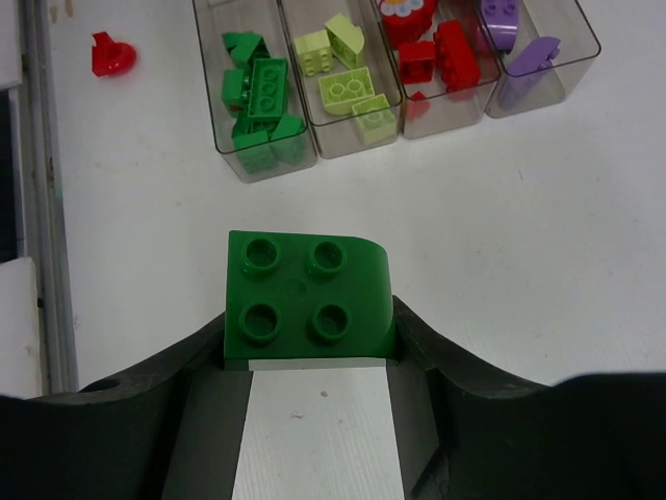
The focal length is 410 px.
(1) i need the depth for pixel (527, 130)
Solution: 14.6 in
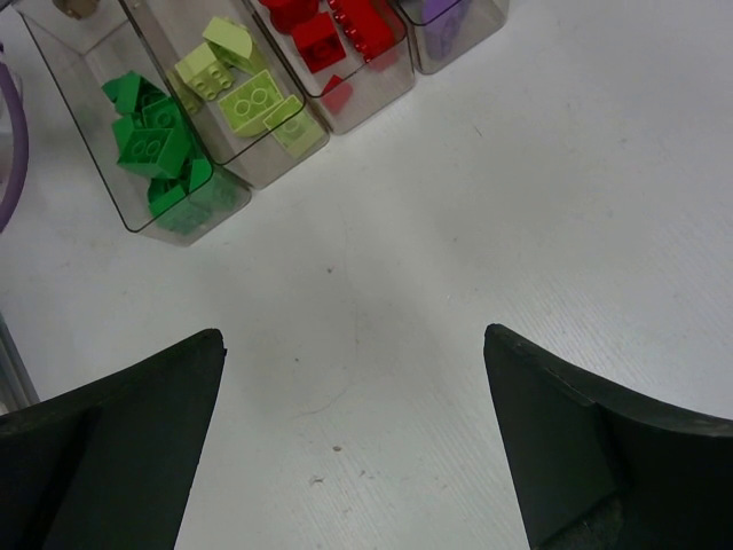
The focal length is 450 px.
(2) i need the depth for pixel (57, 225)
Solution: 15.8 in
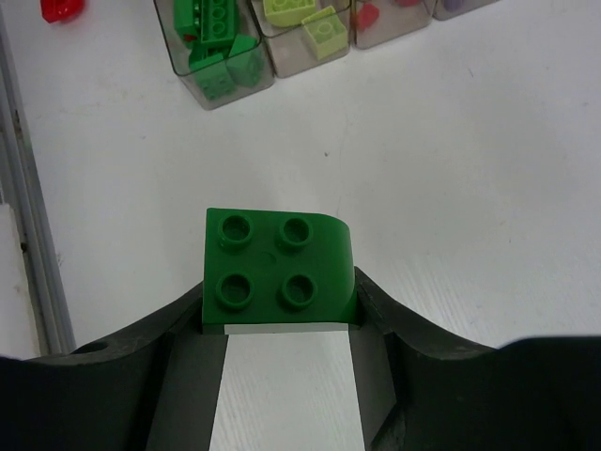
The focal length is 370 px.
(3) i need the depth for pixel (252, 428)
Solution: 11.7 in
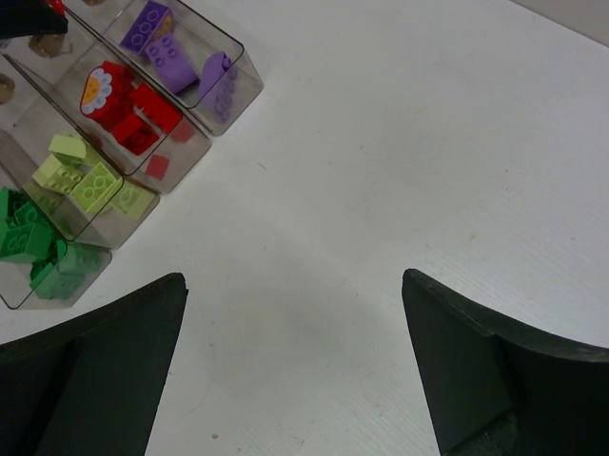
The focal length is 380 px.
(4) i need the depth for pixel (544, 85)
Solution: 13.0 in
